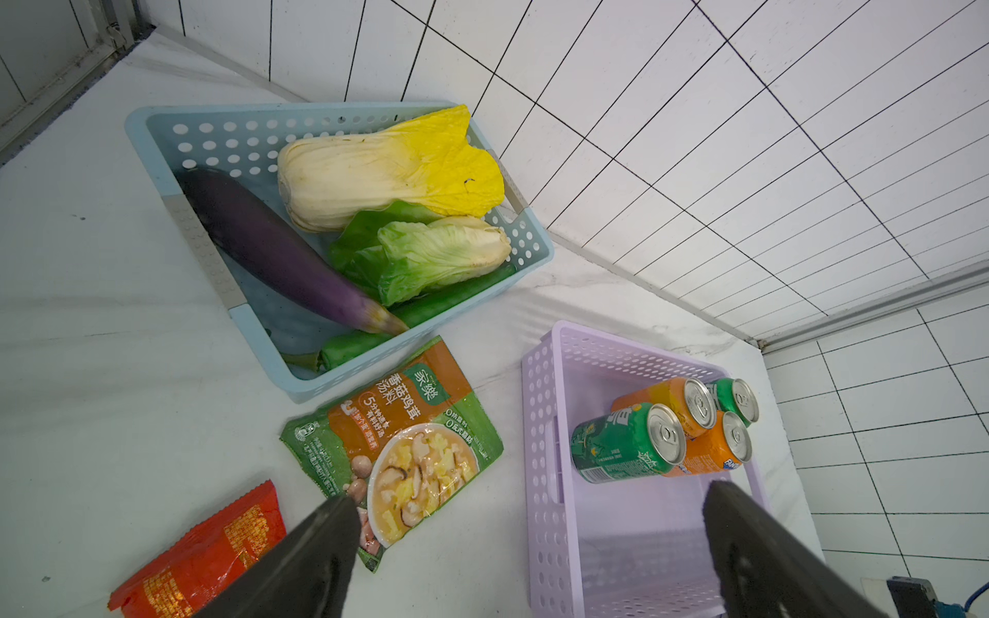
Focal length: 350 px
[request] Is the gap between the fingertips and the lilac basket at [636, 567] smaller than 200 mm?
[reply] No.
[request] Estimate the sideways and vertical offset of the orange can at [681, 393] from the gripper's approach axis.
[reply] Right 186 mm / down 160 mm.
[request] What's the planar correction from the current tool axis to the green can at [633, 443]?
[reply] Right 115 mm / down 165 mm.
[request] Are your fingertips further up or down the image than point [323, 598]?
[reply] Up.
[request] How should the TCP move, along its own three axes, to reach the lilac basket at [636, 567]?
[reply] Right 144 mm / down 343 mm / forward 170 mm.
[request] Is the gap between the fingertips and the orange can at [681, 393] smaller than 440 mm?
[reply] Yes.
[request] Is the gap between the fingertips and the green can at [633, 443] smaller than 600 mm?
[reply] Yes.
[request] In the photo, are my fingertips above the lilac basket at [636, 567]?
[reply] Yes.
